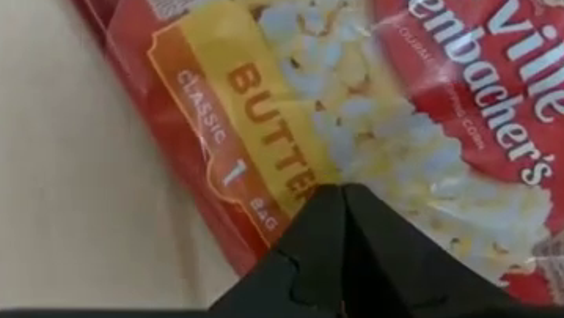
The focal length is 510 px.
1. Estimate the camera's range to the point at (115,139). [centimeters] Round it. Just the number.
10
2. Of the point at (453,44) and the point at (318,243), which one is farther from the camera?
point at (453,44)
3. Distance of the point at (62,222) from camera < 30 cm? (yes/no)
yes
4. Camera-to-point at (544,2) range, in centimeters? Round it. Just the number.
10
